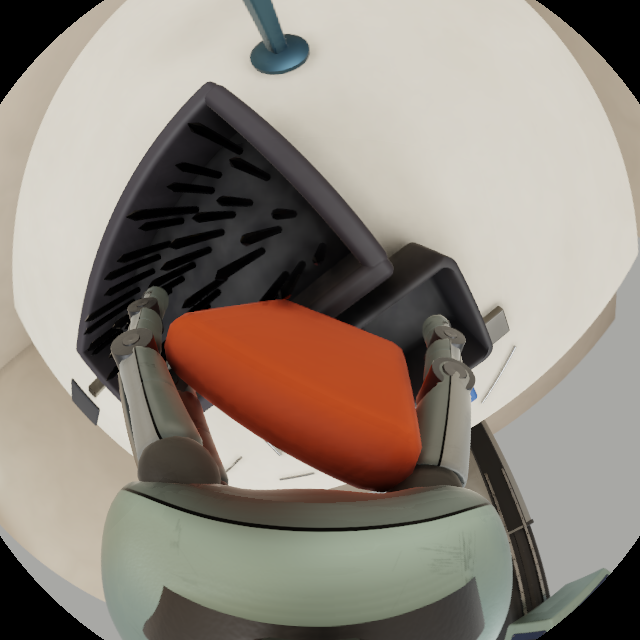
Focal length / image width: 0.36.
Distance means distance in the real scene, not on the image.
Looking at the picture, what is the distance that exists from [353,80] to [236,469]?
2.444 feet

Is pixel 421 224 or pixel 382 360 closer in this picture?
pixel 382 360

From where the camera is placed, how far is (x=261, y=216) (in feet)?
0.652

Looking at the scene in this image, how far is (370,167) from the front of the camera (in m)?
0.199

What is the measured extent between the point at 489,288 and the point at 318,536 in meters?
0.321

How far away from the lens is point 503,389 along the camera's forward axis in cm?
31.9

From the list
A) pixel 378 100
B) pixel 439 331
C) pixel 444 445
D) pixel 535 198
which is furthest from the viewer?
pixel 535 198

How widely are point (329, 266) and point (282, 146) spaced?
0.123 m

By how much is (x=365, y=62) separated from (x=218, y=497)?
33.8 centimetres

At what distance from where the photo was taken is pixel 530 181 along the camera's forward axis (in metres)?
0.174

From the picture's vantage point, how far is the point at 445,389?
7.0cm

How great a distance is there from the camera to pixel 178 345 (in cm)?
6.5

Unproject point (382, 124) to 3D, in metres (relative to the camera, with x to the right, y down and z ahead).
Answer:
(0.065, -0.203, 0.176)

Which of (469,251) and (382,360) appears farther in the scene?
(469,251)

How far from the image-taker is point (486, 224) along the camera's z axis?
0.211m

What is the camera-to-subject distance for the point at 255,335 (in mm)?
75

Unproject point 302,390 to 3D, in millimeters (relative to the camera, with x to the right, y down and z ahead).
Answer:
(-4, 17, 55)

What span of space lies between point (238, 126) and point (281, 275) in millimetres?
131

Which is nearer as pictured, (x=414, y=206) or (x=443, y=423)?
(x=443, y=423)

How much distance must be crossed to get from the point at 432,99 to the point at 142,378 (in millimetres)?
328

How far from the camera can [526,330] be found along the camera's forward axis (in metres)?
0.266

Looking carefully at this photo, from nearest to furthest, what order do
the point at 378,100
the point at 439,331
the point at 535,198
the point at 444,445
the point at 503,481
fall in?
the point at 444,445, the point at 439,331, the point at 378,100, the point at 535,198, the point at 503,481

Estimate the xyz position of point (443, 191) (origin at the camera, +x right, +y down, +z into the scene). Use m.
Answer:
(0.135, -0.140, 0.202)
